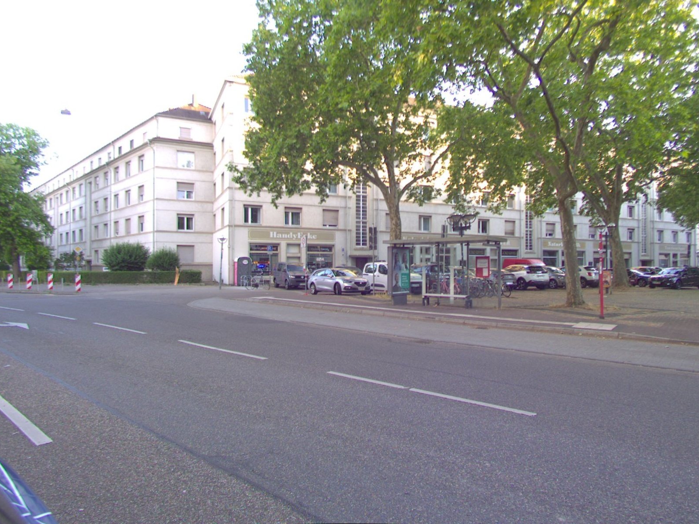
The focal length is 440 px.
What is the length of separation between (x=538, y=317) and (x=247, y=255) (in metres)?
27.3

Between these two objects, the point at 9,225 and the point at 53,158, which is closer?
the point at 9,225

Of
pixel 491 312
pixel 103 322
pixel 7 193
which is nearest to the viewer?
pixel 103 322

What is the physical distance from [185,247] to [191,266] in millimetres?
1859

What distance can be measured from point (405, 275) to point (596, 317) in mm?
6969

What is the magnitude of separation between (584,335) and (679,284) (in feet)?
74.9

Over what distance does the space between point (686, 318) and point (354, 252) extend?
30069 mm

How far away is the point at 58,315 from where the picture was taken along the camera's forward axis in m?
14.6

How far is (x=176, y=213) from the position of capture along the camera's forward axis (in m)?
42.4

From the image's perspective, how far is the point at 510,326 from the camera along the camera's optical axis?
12036 mm

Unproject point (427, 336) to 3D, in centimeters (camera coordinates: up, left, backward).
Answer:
(-179, -194, -1085)

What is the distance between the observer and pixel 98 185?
5393 centimetres

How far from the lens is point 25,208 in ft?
152

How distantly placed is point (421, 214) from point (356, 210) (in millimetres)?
7122

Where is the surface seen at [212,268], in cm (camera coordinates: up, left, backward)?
(-66, 1366, -4359)

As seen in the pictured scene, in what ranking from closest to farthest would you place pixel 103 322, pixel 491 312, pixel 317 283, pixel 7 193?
pixel 103 322 < pixel 491 312 < pixel 317 283 < pixel 7 193

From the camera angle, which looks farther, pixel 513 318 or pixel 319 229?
pixel 319 229

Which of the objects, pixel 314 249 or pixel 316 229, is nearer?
pixel 316 229

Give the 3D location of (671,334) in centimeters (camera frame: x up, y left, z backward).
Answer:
(-161, -736, -992)

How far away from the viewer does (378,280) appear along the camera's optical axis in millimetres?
24192

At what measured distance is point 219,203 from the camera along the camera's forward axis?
129 feet

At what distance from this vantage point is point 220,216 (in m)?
39.4

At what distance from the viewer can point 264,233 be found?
3691cm
